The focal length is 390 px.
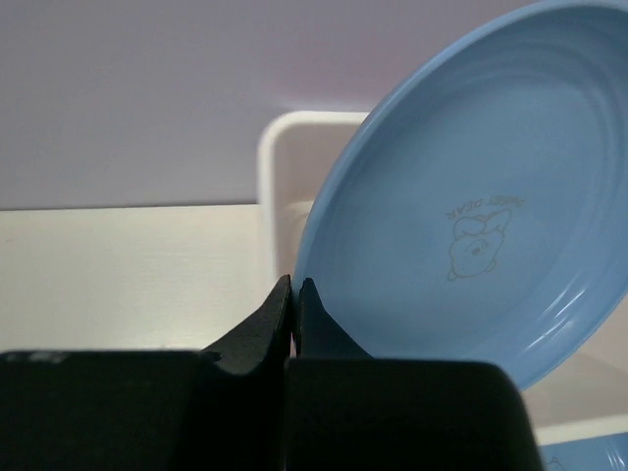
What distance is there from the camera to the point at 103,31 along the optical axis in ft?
0.756

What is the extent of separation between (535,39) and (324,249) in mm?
105

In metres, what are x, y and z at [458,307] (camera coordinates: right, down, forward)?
(0.074, 0.035, 0.195)

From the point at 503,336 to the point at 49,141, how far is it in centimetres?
37.2

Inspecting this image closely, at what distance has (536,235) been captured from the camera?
0.189 metres

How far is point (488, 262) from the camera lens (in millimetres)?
187

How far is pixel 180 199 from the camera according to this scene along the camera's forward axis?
44.5 centimetres

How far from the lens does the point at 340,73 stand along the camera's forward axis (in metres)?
0.288

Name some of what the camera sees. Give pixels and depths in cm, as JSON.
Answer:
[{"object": "blue plate", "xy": [471, 226], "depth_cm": 17.3}]

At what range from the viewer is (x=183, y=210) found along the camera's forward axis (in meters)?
0.454

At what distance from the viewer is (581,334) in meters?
0.209

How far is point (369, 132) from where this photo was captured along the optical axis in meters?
0.125

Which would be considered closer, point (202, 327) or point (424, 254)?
point (424, 254)

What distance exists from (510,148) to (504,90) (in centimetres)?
2.6

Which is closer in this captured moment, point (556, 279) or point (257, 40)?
point (556, 279)

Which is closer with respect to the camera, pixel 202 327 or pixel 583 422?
pixel 583 422

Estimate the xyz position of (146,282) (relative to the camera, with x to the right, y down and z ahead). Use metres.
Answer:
(-0.183, 0.049, 0.422)

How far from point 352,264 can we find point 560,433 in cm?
23.4
